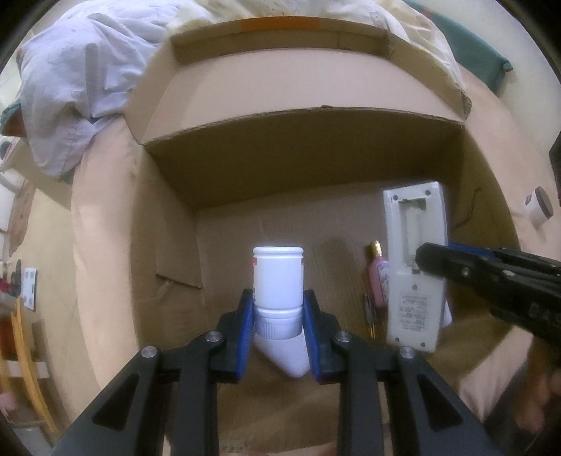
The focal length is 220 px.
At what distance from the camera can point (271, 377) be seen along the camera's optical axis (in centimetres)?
15.9

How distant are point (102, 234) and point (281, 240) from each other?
0.22 meters

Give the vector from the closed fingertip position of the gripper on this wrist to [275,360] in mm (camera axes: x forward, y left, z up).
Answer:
(19, 2, -60)

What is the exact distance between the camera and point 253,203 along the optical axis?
209 mm

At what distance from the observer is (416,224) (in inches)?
4.69

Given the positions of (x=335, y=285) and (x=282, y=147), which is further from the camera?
(x=335, y=285)

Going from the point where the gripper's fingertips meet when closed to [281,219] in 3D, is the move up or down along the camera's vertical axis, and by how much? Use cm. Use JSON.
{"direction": "up", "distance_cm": 5.3}

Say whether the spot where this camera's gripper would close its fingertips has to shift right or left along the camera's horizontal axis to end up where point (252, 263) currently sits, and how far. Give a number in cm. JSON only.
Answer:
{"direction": "left", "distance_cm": 2.4}

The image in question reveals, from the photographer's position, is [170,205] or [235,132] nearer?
[235,132]

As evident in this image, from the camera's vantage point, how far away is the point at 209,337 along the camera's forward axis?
7.6cm

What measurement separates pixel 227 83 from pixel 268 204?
0.12m

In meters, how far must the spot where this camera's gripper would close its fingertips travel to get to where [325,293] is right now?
0.07

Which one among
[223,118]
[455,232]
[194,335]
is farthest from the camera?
[455,232]

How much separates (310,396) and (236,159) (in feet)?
0.67

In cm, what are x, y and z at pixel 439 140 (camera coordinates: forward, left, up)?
(15.0, -15.5, 9.5)

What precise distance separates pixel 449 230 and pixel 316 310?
7.99 inches

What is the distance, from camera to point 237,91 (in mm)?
131

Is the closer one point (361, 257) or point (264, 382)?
point (264, 382)

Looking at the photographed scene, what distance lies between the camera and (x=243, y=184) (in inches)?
7.15

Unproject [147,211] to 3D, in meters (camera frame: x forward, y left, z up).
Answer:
(0.112, 0.079, 0.016)

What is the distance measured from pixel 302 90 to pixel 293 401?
248 mm

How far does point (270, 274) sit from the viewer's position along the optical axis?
0.10 metres

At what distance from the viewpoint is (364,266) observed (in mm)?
190

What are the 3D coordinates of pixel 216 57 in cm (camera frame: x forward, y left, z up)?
(17.8, 7.3, 21.0)

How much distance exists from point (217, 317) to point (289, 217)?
0.11 metres

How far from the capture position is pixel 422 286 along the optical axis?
0.12 meters

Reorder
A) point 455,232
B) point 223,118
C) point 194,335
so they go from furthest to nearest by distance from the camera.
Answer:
point 455,232 > point 194,335 > point 223,118
